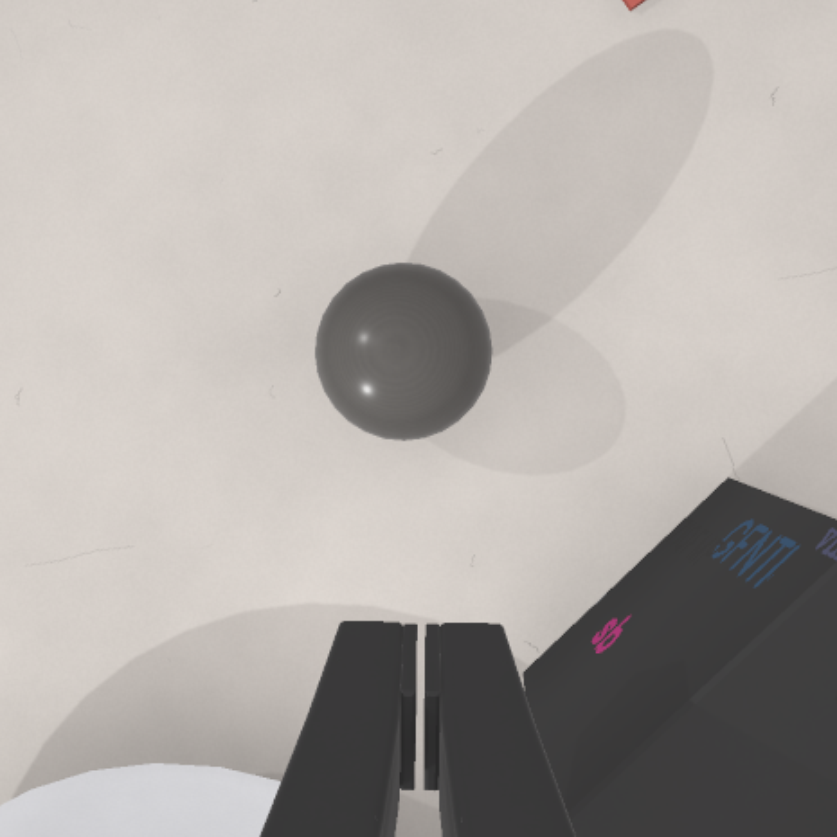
(1) Is the ball at (x=404, y=351) less than 15 cm away from the gripper tips or not? Reply YES or NO.
Solution: YES
(2) Is the box at (x=764, y=688) less than 8 cm away from the gripper tips or not? Reply YES or NO.
Solution: YES
(3) Is pixel (x=337, y=375) less than 20 cm away from the gripper tips or not? Reply YES or NO.
Solution: YES
